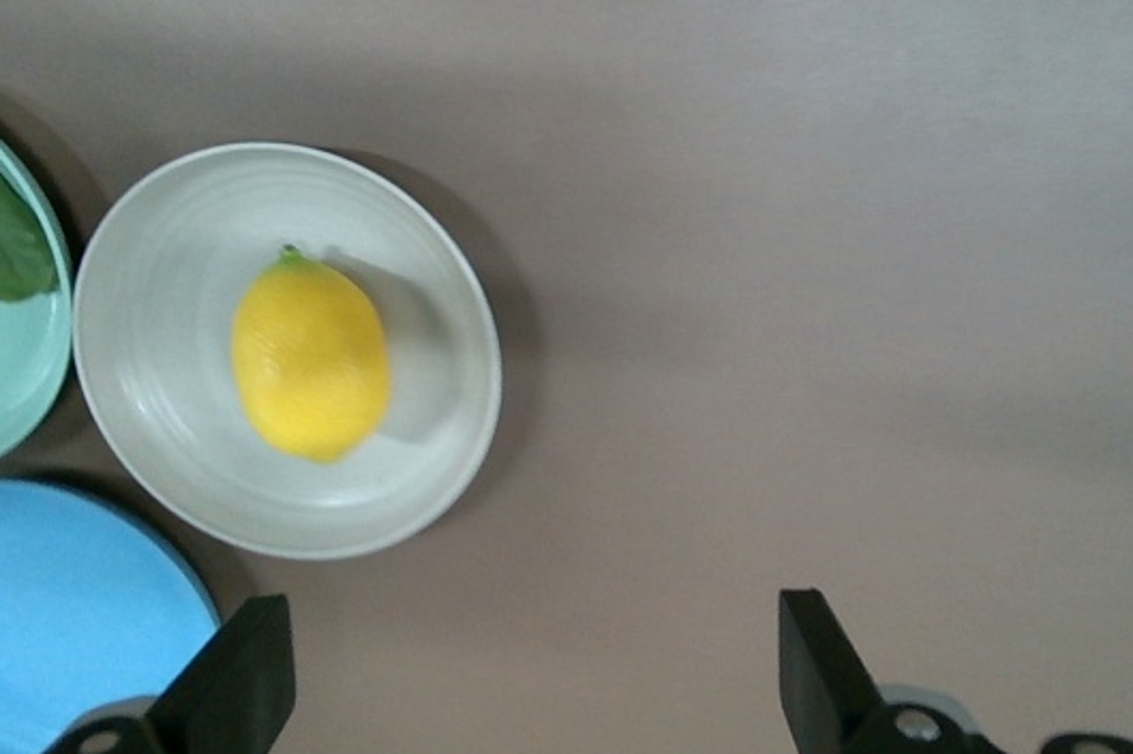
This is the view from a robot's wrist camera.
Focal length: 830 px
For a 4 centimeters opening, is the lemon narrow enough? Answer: nope
